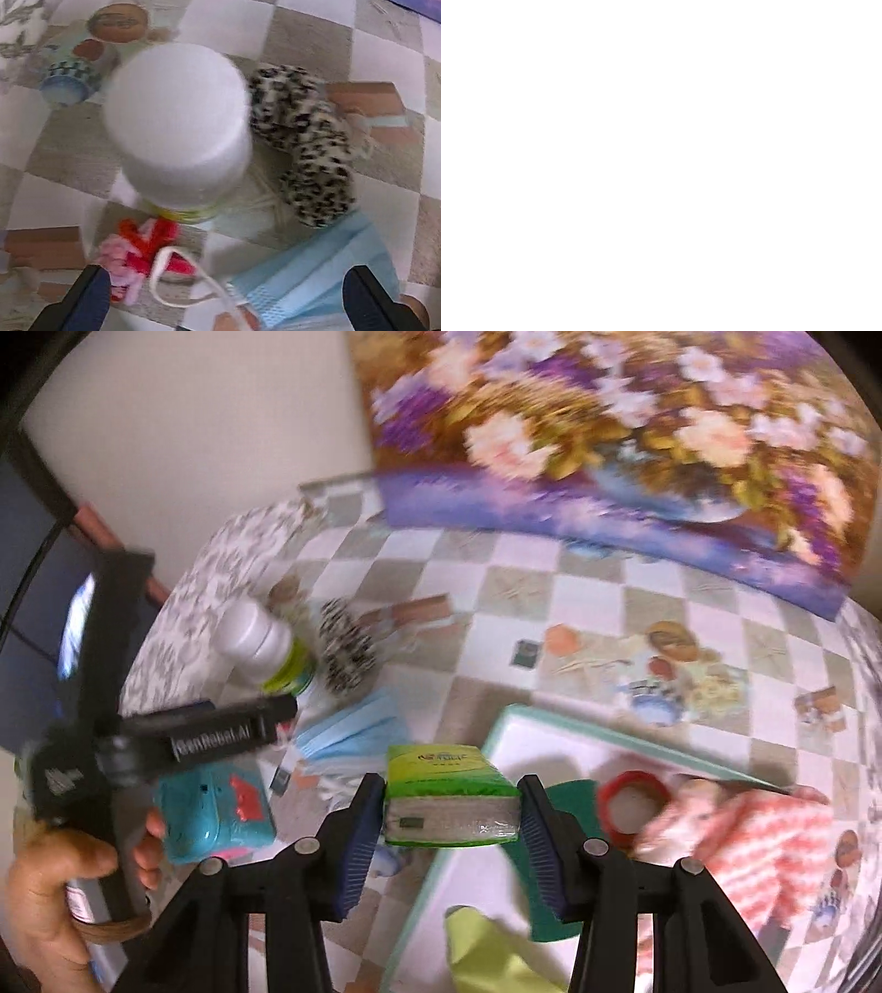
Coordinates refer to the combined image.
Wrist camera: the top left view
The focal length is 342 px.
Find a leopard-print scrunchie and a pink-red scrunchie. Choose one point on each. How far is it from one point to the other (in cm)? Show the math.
Leopard-print scrunchie: at (304, 141), depth ≈ 16.6 cm
Pink-red scrunchie: at (138, 252), depth ≈ 17.3 cm
Difference across the image ≈ 10.3 cm
Depth difference = 17.3 - 16.6 = 0.7 cm
Straight-line distance = √(difference across the image² + depth difference²) = √(10.3² + 0.7²) = 10.3 cm
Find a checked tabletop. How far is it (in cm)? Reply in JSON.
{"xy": [338, 30], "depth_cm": 24.5}
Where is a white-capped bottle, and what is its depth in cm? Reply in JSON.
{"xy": [179, 125], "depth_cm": 10.9}
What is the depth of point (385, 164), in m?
0.214
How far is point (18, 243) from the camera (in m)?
0.194
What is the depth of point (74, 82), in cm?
22.7
